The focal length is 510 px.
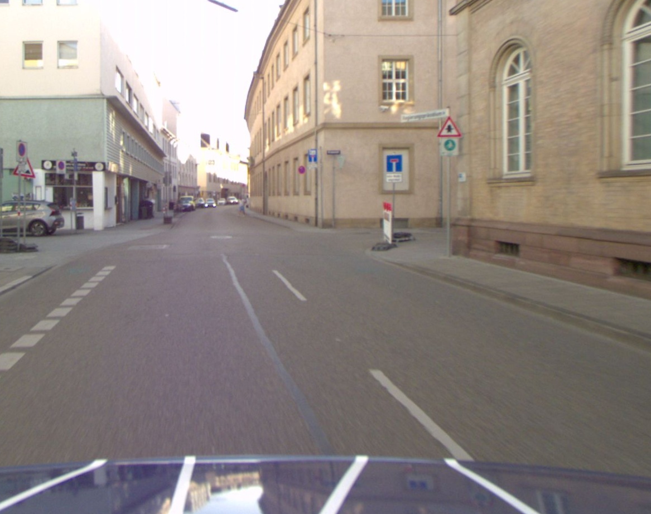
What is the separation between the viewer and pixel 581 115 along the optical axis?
31.2 ft

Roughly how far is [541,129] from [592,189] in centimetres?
162

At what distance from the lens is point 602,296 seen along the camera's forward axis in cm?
907

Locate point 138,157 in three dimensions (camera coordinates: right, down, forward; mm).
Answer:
(-12584, -6568, 31675)

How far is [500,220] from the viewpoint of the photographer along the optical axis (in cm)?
1190

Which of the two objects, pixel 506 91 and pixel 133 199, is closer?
pixel 506 91

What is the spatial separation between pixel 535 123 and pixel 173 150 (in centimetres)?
6113

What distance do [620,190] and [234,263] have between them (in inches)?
273

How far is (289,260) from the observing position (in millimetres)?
12788

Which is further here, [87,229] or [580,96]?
[87,229]

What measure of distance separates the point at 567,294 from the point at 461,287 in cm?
150

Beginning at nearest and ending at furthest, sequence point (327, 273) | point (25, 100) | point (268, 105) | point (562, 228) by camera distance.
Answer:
point (562, 228)
point (327, 273)
point (25, 100)
point (268, 105)

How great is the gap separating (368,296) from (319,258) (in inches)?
187

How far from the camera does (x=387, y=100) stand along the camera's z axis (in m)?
25.2

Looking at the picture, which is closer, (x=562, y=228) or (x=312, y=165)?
(x=562, y=228)

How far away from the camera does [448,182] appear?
85.1 feet

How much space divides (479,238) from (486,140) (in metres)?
2.15

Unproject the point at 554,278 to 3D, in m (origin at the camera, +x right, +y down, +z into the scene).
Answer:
(3.70, 0.30, 10.20)

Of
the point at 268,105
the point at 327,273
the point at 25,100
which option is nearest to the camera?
the point at 327,273

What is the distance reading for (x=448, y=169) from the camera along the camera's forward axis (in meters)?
25.8

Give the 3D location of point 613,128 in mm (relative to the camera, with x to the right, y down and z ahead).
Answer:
(4156, -2013, 8991)

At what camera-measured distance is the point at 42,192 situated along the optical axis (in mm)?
21165

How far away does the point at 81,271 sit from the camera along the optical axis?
34.9 feet
